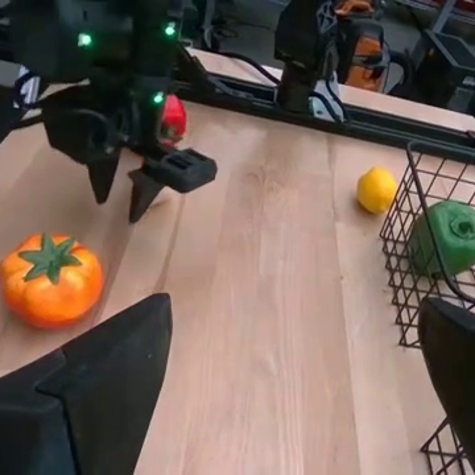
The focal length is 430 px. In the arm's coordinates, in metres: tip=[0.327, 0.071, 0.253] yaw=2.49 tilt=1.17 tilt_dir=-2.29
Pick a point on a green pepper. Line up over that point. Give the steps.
Green pepper: pixel (451, 217)
Going straight down, the gripper lands: below the picture
Error right in the picture ~ 0.234 m
Error up in the picture ~ 0.295 m
Picture right, in the arm's axes = (cos(yaw), sin(yaw)) = (cos(2.49), sin(2.49)) = (-0.795, 0.606)
Picture up, in the arm's axes = (-sin(yaw), cos(yaw)) = (-0.606, -0.795)
Move = error right * picture right + error up * picture up = 0.234 * (-0.795, 0.606) + 0.295 * (-0.606, -0.795) = (-0.365, -0.093) m
New position = tip + move = (0.327, 0.071) + (-0.365, -0.093) = (-0.038, -0.022) m
Length of the move = sqrt((-0.365)**2 + (-0.093)**2) = 0.377 m
Already lined up (within 0.02 m)? 0.377 >= 0.02, so no
